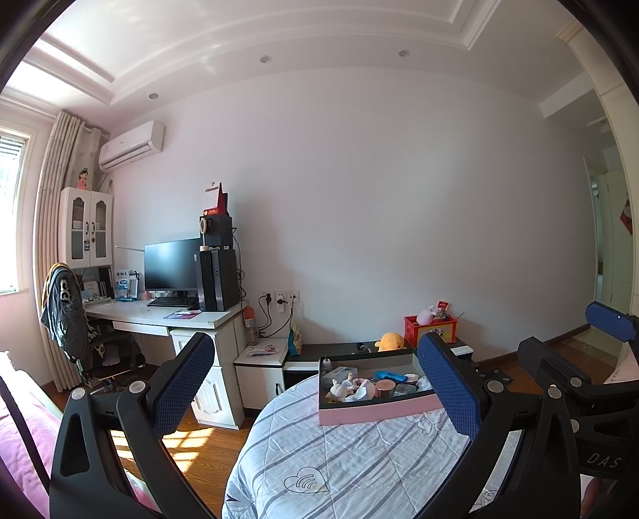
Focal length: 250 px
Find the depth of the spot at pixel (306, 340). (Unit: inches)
~66.1 in

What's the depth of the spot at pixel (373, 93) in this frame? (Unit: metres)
~1.593 m

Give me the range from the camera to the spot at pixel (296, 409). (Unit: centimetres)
~48.6 cm

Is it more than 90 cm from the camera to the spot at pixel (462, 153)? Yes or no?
yes

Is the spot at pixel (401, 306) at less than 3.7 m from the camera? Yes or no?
yes

